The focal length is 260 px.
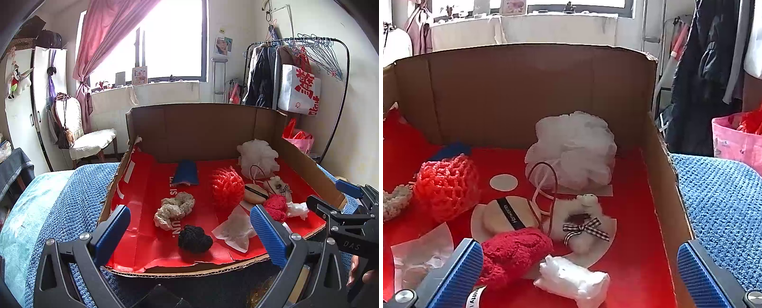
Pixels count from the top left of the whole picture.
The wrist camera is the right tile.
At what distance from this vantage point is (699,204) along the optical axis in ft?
0.858

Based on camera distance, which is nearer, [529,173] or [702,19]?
[529,173]

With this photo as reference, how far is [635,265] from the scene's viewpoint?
0.182 m

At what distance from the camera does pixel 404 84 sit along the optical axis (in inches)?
12.10

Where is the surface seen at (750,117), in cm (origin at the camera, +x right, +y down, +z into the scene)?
(56.9, -12.6, 68.4)

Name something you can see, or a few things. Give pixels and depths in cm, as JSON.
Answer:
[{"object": "checked bow", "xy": [585, 224], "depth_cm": 21.1}, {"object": "powder puff", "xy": [503, 218], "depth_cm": 21.6}, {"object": "blue knitted blanket", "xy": [749, 222], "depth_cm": 23.1}]

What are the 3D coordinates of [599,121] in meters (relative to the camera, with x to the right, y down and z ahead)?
(0.029, -0.034, 0.275)

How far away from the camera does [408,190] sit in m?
0.234

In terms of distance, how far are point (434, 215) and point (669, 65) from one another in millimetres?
1608

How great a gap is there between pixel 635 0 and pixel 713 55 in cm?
96.0

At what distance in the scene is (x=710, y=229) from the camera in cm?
22.6

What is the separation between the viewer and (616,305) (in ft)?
0.515

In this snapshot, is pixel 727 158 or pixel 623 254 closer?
pixel 623 254

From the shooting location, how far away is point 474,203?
23.0cm

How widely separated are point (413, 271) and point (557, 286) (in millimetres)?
111

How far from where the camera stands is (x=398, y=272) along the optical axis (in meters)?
0.157

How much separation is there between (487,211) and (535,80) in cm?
15.9

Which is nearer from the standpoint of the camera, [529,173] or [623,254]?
[623,254]
